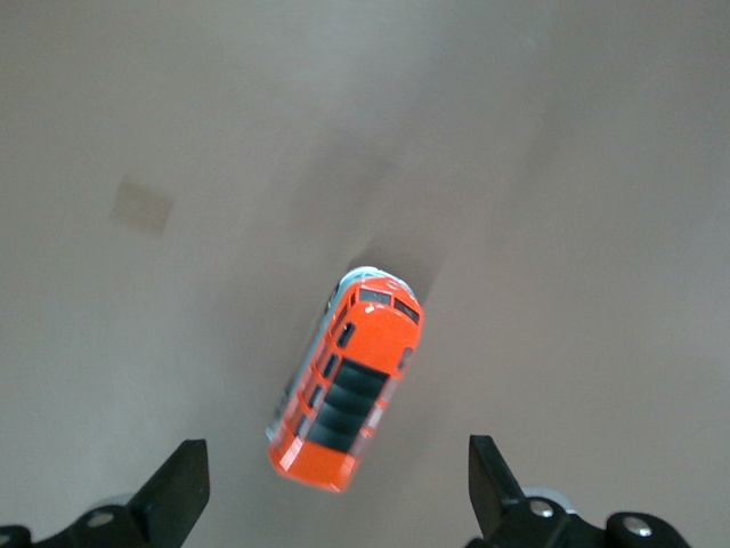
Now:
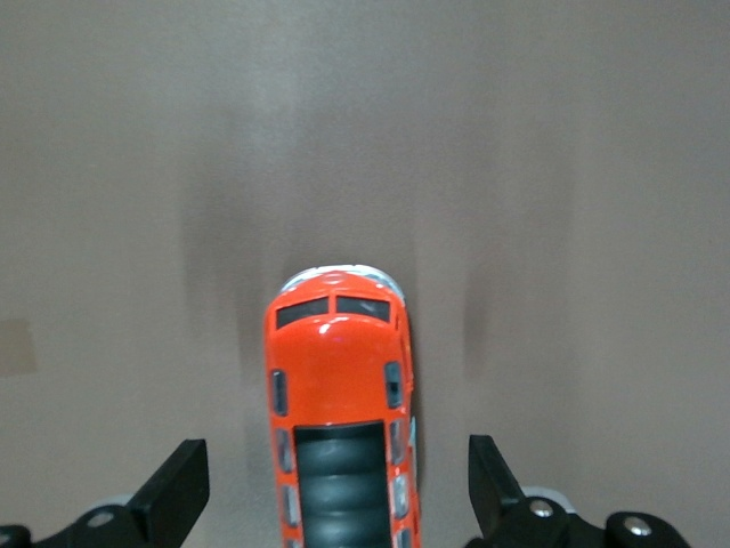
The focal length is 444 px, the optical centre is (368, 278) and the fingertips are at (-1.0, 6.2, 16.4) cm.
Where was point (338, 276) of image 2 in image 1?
[394, 285]
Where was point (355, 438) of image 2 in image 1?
[370, 376]
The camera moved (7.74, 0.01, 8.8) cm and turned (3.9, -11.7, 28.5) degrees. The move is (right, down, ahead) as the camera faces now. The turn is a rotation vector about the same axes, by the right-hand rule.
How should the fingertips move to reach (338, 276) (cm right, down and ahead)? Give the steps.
In image 1: (394, 285)
Lens distortion: small
Without the rotation = (394, 285) rotated by (-3.9, 11.7, -28.5) degrees = (492, 278)
Disparity in x = 492 - 338 = 154 px
Pixels from centre = 492 - 368 = 124 px
Depth = (focal length × move right - pixels from centre × move ahead) / disparity = (444 × 7.74 - 124 × 8.8) / 154 = (3436.56 - 1091.2) / 154 = 2345.36 / 154 = 15.2 cm
Right of the camera = (x - centre x) × depth / focal length = (338 - 368) × 15.2 / 444 = -1.0 cm
Down from the camera = (y - centre y) × depth / focal length = (276 - 278) × 15.2 / 444 = -0.1 cm
From the fingertips = (right, down, depth) - fingertips = (-1.0, -0.1, 15.2) - (-1.0, 6.2, 16.4) = (0.0, -6.3, -1.2) cm
Would closing now pinch that exact spot? no
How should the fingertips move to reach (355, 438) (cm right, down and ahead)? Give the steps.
In image 1: (370, 376)
Lens distortion: small
Without the rotation = (370, 376) rotated by (-3.9, 11.7, -28.5) degrees = (516, 374)
Disparity in x = 516 - 355 = 161 px
Pixels from centre = 516 - 368 = 148 px
Depth = (focal length × move right - pixels from centre × move ahead) / disparity = (444 × 7.74 - 148 × 8.8) / 161 = (3436.56 - 1302.4) / 161 = 2134.16 / 161 = 13.3 cm
Right of the camera = (x - centre x) × depth / focal length = (355 - 368) × 13.3 / 444 = -0.4 cm
Down from the camera = (y - centre y) × depth / focal length = (438 - 278) × 13.3 / 444 = 4.8 cm
From the fingertips = (right, down, depth) - fingertips = (-0.4, 4.8, 13.3) - (-1.0, 6.2, 16.4) = (0.6, -1.4, -3.1) cm
Would closing now pinch that exact spot? maybe
